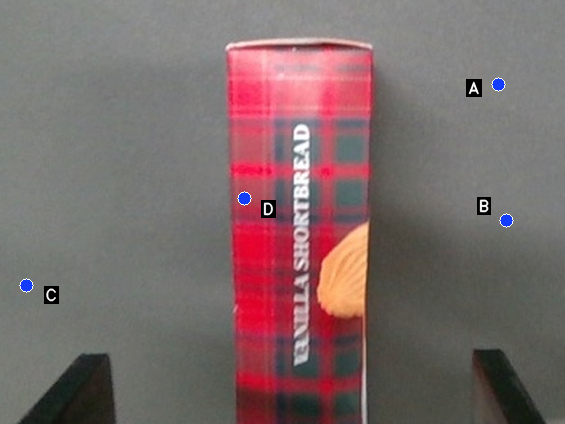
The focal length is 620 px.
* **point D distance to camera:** 18cm
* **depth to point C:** 30cm
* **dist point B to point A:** 6cm
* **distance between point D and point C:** 17cm
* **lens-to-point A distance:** 26cm
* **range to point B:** 27cm
